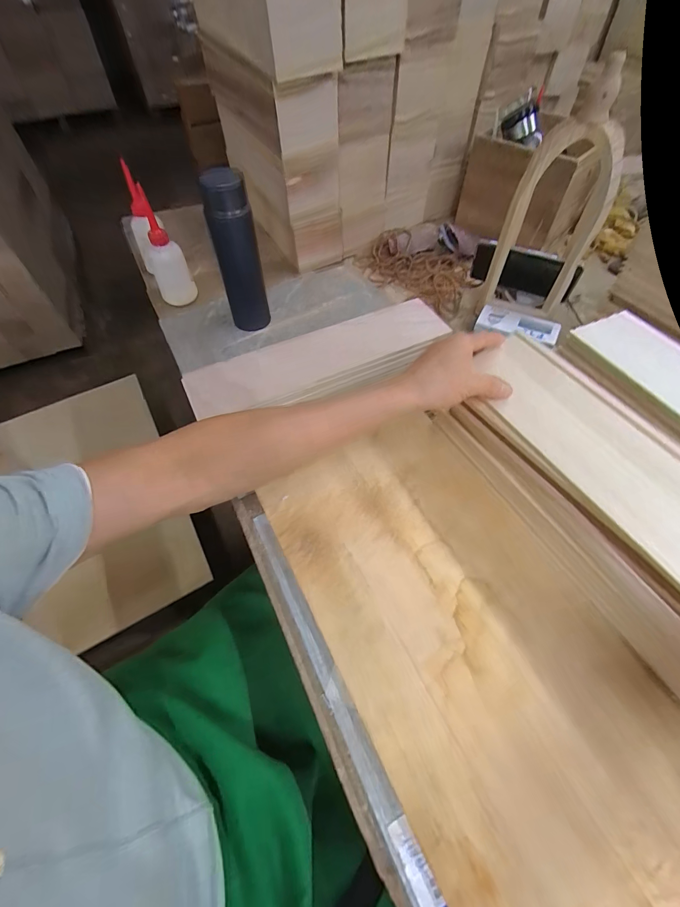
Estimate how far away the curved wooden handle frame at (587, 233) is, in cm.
51.1
